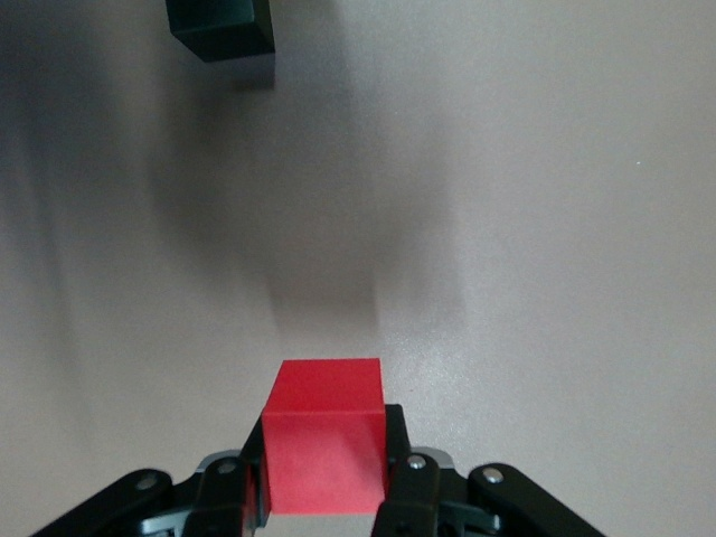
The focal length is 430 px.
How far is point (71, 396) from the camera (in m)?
0.23
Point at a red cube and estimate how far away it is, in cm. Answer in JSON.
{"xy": [324, 413], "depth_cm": 12.1}
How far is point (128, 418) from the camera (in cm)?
22.6
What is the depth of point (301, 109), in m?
0.20
